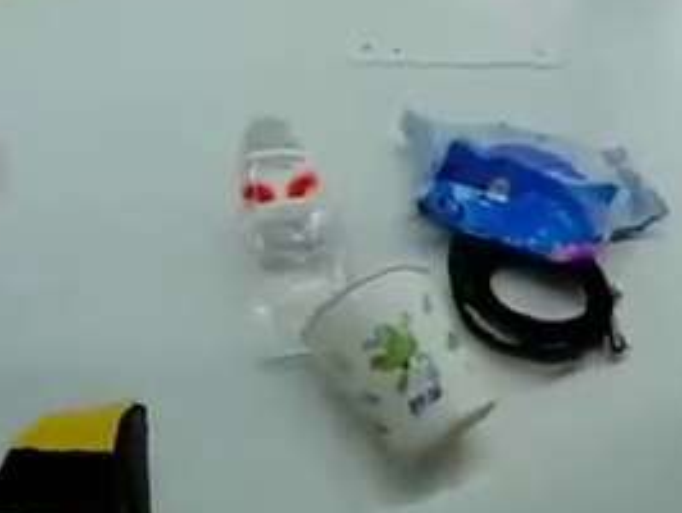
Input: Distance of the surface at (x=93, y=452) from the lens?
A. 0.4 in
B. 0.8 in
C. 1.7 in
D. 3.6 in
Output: D.
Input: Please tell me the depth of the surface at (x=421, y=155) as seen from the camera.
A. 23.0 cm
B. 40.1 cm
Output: B.
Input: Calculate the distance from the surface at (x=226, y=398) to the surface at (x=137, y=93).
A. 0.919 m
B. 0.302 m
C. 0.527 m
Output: B.
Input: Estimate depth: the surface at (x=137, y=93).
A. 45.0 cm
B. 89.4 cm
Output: A.
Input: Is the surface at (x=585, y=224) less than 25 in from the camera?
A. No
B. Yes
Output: B.
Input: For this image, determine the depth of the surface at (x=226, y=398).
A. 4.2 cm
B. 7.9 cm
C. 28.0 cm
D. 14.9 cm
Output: C.
